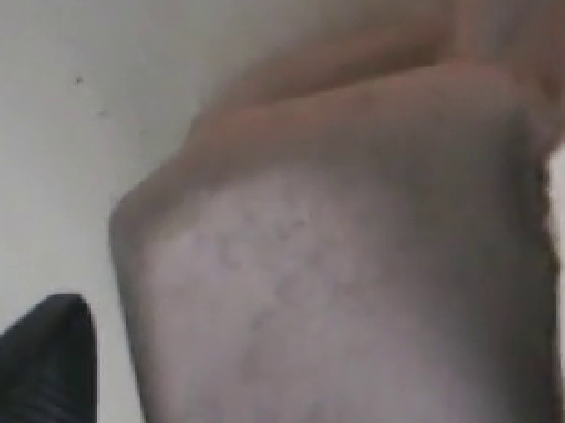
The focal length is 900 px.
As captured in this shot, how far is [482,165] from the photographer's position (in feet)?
0.299

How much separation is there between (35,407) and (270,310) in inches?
1.03

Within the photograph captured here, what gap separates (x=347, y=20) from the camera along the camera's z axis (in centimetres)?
14.5

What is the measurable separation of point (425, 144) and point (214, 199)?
23 mm

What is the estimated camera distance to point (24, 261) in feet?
0.504

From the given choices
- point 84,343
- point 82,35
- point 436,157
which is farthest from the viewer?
point 82,35

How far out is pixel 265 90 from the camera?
147 mm

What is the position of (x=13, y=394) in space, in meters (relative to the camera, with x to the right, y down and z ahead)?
(-0.027, 0.018, 0.095)

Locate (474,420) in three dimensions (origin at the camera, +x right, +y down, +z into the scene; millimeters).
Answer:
(21, 23, 101)

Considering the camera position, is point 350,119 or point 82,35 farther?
point 82,35

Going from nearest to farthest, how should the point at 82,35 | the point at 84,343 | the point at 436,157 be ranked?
the point at 436,157, the point at 84,343, the point at 82,35

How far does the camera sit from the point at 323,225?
0.095m

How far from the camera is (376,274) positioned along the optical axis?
0.315 ft

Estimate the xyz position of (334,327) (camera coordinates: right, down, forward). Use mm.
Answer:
(6, 12, 99)

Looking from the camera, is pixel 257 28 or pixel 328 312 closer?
pixel 328 312

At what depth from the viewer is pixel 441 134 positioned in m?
0.091

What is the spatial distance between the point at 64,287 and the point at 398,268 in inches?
3.04

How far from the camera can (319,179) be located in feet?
0.307

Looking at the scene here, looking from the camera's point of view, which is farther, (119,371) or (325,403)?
(119,371)

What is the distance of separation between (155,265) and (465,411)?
3.7cm

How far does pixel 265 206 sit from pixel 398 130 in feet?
0.053

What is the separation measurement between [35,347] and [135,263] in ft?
0.049

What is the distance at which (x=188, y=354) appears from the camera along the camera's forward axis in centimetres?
10.1
